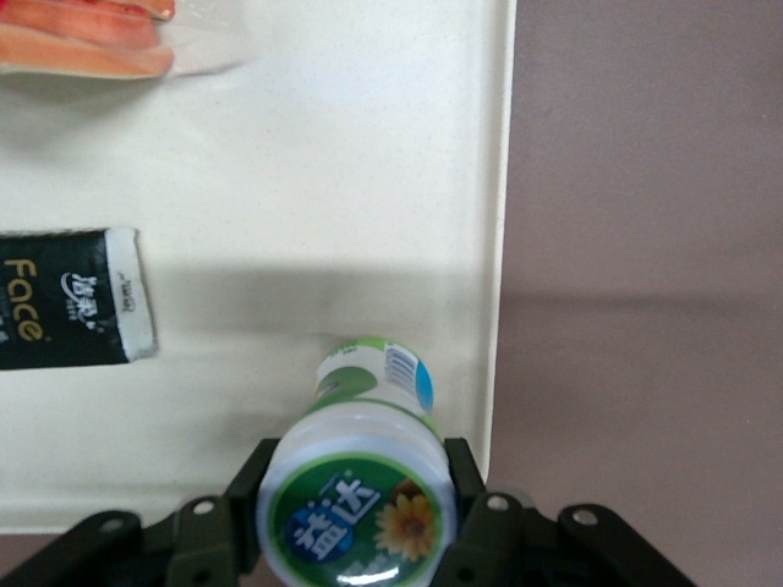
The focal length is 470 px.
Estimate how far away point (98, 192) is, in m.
0.196
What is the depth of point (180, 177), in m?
0.196
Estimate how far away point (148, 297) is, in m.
0.207
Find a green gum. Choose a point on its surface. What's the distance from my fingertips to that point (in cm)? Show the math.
Where the fingertips would meet: pixel (367, 456), depth: about 15.5 cm
Green gum: pixel (359, 491), depth: about 12.3 cm
Ahead = object depth - fingertip depth = 12.3 - 15.5 = -3.2 cm
Right of the fingertips: about 0.0 cm
Down from the fingertips: about -0.2 cm
Distance = sqrt(ahead^2 + right^2 + down^2) = sqrt((-3.2)^2 + 0.0^2 + (-0.2)^2) = 3.2 cm
